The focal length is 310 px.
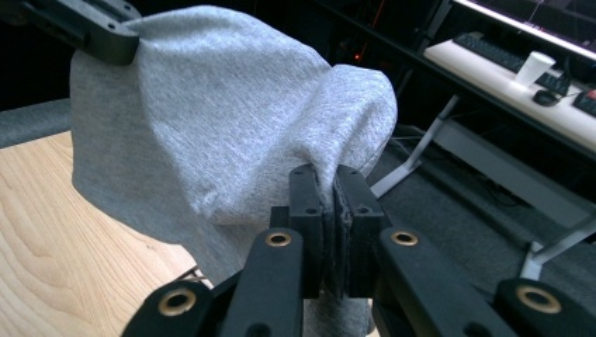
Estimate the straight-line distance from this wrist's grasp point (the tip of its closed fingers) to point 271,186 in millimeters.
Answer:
24

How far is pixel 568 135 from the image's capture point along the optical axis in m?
0.831

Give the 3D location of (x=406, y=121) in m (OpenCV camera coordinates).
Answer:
(0.717, -0.306, 1.996)

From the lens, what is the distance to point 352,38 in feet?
5.961

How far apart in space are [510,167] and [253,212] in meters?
1.583

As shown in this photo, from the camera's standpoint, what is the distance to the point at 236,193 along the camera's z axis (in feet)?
0.469

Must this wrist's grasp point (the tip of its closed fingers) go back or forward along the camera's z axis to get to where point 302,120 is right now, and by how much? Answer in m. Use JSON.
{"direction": "forward", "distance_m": 0.030}

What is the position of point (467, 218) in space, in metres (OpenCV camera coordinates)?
(0.883, 0.261, 1.579)

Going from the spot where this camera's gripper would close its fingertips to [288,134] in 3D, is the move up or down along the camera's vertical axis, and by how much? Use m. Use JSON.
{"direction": "up", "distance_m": 0.022}

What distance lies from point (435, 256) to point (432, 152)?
6.720 ft

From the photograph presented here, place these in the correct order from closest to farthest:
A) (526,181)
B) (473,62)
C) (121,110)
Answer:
(121,110) → (473,62) → (526,181)

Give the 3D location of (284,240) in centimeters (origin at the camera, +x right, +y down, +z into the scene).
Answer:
(-0.3, 1.6, 6.8)

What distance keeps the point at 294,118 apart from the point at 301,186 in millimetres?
78

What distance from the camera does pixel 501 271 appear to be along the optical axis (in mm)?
1386

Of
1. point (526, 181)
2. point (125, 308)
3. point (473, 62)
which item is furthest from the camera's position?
point (526, 181)

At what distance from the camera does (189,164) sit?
0.539 feet

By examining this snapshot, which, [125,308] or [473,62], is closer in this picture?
[125,308]

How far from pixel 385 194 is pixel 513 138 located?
76.2 cm

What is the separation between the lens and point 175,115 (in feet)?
0.549

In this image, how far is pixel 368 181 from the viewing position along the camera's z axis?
1589 millimetres

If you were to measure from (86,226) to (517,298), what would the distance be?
0.491 meters

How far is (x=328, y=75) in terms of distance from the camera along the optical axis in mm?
173

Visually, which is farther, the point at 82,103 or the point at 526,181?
the point at 526,181

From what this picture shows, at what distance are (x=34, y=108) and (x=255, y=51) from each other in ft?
4.083

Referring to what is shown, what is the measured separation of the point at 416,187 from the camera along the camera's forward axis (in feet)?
5.417

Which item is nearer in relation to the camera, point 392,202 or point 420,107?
point 392,202

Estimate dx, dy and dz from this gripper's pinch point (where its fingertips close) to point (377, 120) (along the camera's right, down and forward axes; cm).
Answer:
(2.7, -2.8, 2.6)
